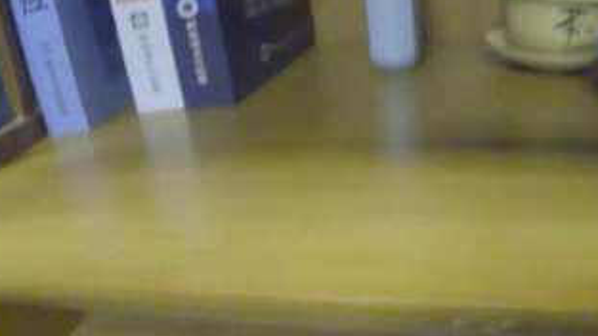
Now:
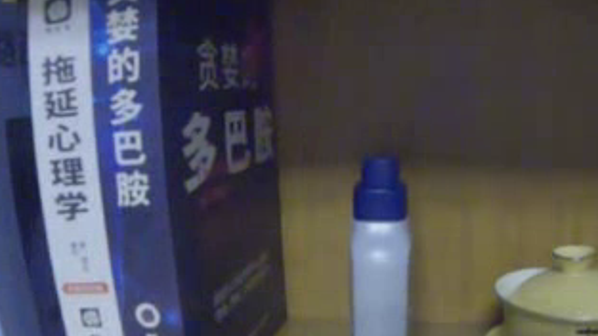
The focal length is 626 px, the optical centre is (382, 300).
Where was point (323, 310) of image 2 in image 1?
[345, 33]
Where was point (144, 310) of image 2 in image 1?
[184, 3]
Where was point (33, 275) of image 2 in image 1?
[90, 2]
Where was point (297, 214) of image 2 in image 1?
out of view
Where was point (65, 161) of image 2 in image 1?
out of view
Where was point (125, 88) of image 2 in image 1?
out of view
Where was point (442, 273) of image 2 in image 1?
out of view
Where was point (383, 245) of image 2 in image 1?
out of view
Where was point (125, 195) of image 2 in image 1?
out of view
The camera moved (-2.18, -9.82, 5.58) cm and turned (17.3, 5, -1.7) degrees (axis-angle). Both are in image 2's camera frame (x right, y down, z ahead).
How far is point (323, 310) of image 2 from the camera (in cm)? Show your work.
Same point in image 1: (345, 33)
Lens distortion: too large to triangulate
Depth: about 44.5 cm
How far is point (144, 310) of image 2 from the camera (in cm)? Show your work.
Same point in image 1: (184, 3)
Lens distortion: too large to triangulate
Depth: about 27.7 cm
